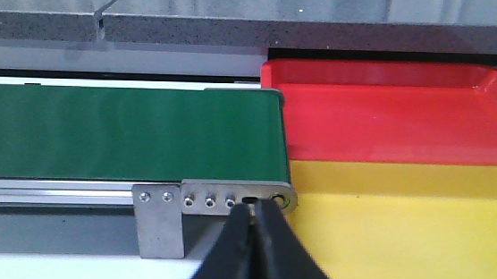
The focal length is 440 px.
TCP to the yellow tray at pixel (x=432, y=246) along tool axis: 192 millimeters
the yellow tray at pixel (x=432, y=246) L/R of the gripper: Right
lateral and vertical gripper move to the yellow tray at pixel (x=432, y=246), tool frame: Right by 136 millimeters and down by 147 millimeters
